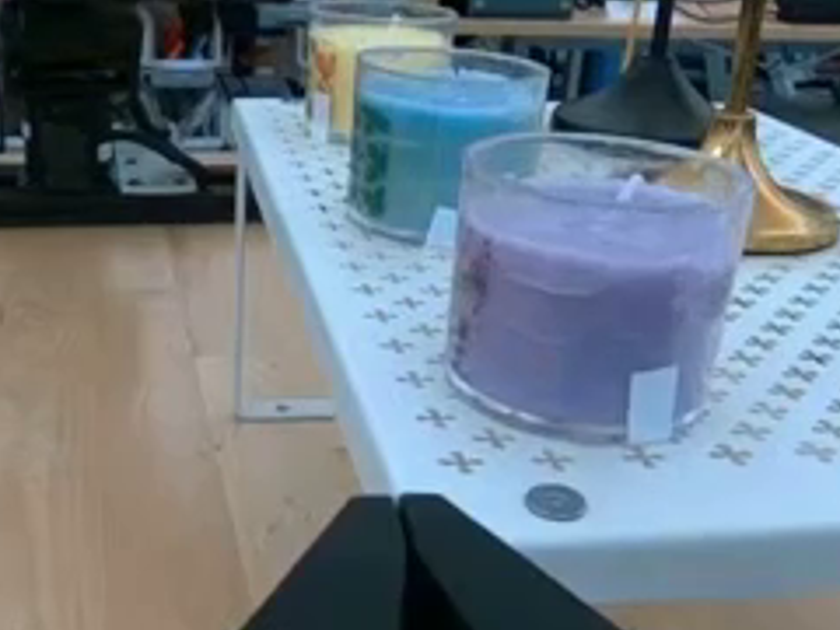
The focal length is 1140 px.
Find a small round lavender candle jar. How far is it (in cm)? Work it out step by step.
Position in the image: (607, 218)
Endpoints: (455, 272), (726, 302)
Apparent size = sqrt((726 - 455)**2 + (302 - 272)**2) = 273 px
True size ~ 4.6 cm
Depth = focal length * true size / apparent size = 1140 * 4.6 / 273 = 19.2 cm
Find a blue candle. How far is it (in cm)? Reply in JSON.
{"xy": [442, 99], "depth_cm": 28.5}
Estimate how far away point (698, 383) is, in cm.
19.8
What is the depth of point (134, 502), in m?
0.43
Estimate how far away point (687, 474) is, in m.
0.19
